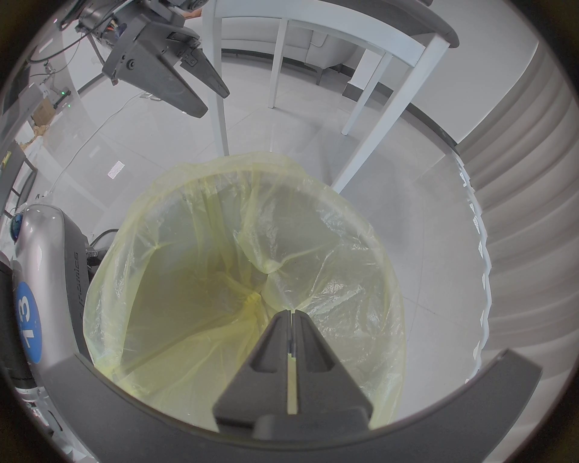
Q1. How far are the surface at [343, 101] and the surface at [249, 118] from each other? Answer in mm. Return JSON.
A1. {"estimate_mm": 585}

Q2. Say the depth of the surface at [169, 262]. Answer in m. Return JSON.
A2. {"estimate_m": 0.109}

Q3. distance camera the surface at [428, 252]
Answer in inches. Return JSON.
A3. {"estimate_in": 16.2}

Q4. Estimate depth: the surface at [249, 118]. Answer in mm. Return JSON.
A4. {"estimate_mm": 504}

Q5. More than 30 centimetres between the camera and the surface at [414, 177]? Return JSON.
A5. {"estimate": true}

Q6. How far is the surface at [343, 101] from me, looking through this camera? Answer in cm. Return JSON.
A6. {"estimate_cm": 69.7}

